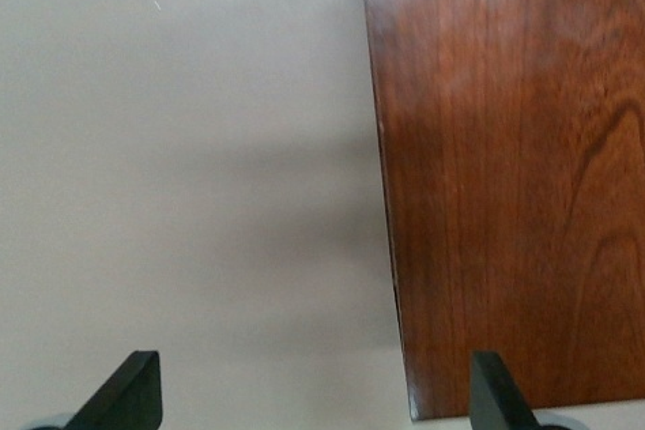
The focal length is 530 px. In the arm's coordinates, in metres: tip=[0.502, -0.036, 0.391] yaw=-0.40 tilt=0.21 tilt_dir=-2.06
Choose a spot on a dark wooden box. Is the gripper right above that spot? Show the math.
Dark wooden box: pixel (576, 159)
Spot straight below the gripper: (345, 114)
Gap right in the picture ~ 0.155 m
Gap up in the picture ~ 0.008 m (measured parallel to the ground, though from here the point appears below the landing spot)
Picture right, in the arm's axes = (cos(yaw), sin(yaw)) = (cos(-0.40), sin(-0.40)) = (0.921, -0.389)
Picture up, in the arm's axes = (-sin(yaw), cos(yaw)) = (0.389, 0.921)
Move = gap right * picture right + gap up * picture up = 0.155 * (0.921, -0.389) + 0.008 * (0.389, 0.921) = (0.146, -0.053) m
New position = tip + move = (0.502, -0.036) + (0.146, -0.053) = (0.648, -0.089) m
Distance to move = sqrt(0.146**2 + (-0.053)**2) = 0.155 m
Lined up (within 0.02 m)? 0.155 >= 0.02, so no
